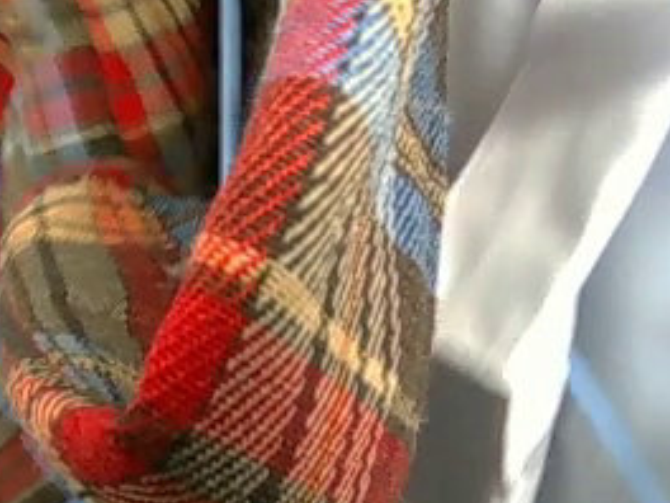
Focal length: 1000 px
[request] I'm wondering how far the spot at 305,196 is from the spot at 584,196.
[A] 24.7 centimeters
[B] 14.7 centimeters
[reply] [B]
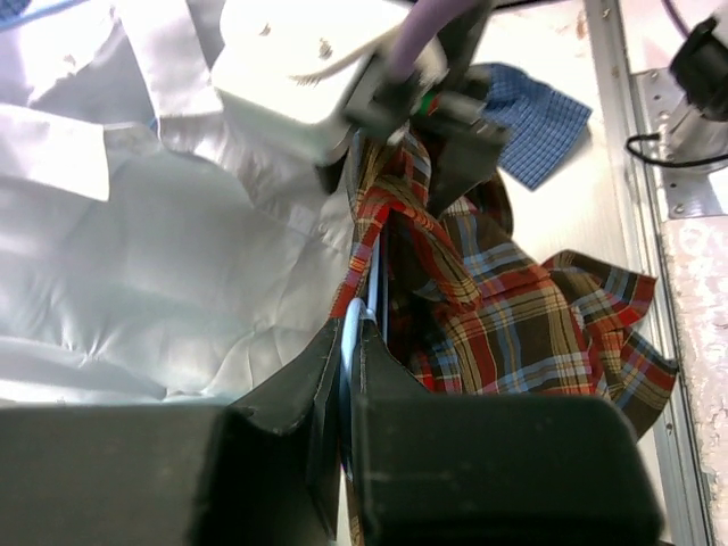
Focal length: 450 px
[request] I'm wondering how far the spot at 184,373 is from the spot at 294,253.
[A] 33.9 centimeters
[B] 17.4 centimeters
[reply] [B]
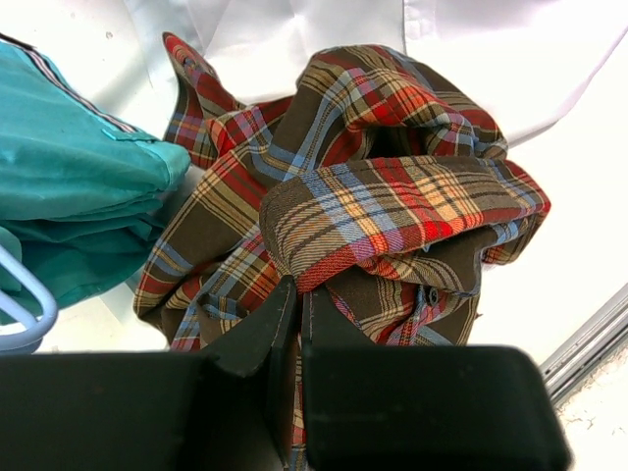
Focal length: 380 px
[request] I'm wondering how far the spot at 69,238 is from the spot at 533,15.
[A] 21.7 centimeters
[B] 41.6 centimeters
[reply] [B]
